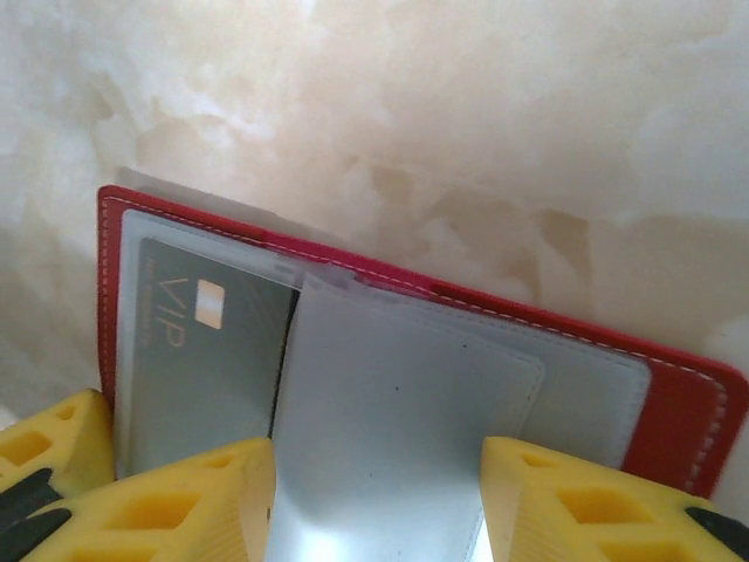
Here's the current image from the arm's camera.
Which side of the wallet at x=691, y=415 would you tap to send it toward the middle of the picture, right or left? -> right
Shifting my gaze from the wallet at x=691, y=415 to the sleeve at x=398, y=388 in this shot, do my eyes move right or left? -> left
